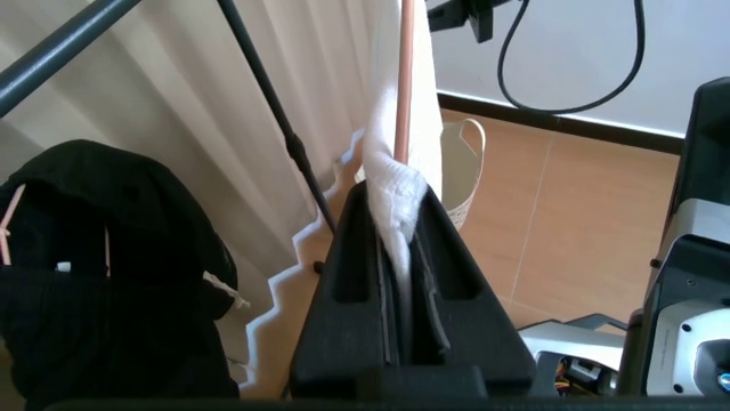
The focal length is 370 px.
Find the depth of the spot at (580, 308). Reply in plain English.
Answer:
The camera is separated from the spot at (580, 308) by 48.4 in.
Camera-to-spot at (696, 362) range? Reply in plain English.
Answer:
The spot at (696, 362) appears at a camera distance of 13.4 in.
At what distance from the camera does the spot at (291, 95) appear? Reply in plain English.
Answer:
The estimated depth of the spot at (291, 95) from the camera is 40.7 in.
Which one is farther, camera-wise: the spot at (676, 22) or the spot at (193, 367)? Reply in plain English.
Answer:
Checking the spot at (676, 22) against the spot at (193, 367), the farther from the camera turns out to be the spot at (676, 22).
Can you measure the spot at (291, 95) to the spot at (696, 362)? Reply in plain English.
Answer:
The spot at (291, 95) and the spot at (696, 362) are 38.3 in apart.
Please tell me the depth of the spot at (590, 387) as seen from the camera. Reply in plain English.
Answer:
The spot at (590, 387) lies at roughly 38.4 in from the camera.
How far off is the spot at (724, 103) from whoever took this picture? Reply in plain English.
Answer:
The spot at (724, 103) appears at a camera distance of 18.1 in.
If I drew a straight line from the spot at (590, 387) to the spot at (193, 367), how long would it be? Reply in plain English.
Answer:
The spot at (193, 367) lies at a distance from the spot at (590, 387) of about 40.2 in.
